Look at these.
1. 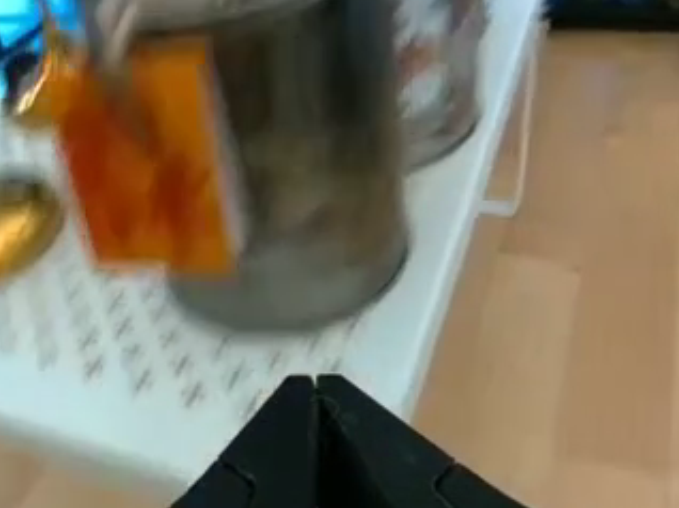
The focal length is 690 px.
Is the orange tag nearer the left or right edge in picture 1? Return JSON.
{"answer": "left"}
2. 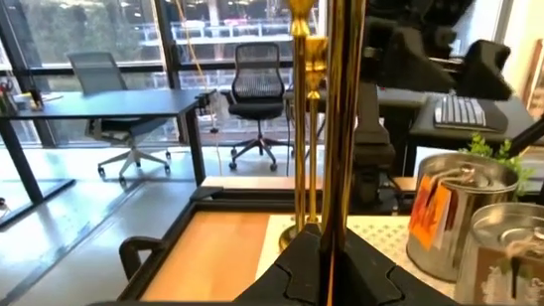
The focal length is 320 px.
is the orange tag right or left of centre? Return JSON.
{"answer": "right"}
